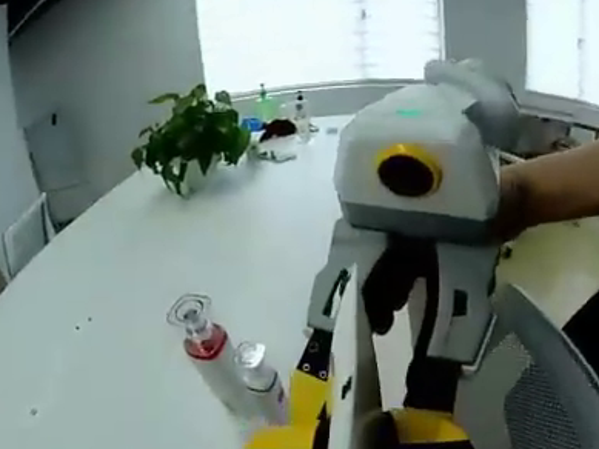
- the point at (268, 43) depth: 2.18 m
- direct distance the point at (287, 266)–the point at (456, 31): 2.25 m
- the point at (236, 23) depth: 2.13 m
